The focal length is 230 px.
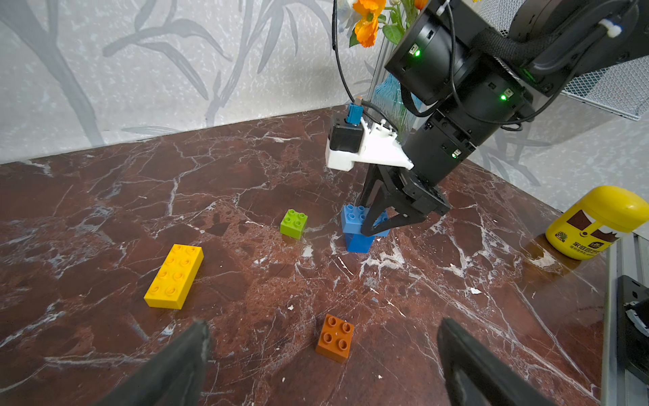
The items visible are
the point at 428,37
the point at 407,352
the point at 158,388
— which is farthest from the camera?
the point at 407,352

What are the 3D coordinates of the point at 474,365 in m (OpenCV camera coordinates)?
(0.048, 0.048, 0.072)

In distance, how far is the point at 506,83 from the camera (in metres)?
0.199

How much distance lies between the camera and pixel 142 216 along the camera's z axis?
1.040ft

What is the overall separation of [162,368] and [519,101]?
29.5 cm

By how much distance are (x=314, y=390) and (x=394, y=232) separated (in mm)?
242

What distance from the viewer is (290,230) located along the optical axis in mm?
329

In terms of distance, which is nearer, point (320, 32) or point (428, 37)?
point (428, 37)

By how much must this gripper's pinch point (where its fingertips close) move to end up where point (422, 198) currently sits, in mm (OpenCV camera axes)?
(101, -53, 139)

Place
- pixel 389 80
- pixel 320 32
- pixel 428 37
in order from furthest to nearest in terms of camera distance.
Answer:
pixel 320 32, pixel 389 80, pixel 428 37

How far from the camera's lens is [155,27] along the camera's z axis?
1.297ft

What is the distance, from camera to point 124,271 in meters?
0.262

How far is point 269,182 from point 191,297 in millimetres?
213

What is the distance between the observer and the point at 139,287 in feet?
0.831

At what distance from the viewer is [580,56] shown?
0.165 meters

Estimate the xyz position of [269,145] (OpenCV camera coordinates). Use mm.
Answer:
(-119, -114, 502)

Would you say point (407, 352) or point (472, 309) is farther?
point (472, 309)

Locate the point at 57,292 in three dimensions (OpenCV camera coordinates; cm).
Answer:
(-27.5, 8.8, 23.5)

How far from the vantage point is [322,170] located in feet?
1.560

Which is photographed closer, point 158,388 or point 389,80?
point 158,388

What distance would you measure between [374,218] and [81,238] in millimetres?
360

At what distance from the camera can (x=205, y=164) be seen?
16.45 inches

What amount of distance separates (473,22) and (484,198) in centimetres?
42.4

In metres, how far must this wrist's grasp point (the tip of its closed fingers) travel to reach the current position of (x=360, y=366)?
0.185

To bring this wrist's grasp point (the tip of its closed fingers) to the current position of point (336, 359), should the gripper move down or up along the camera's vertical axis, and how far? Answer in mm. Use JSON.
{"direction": "down", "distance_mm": 102}

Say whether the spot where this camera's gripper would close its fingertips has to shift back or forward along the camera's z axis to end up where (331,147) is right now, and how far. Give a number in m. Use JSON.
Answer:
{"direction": "forward", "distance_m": 0.138}

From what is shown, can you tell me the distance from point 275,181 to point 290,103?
1.089 ft
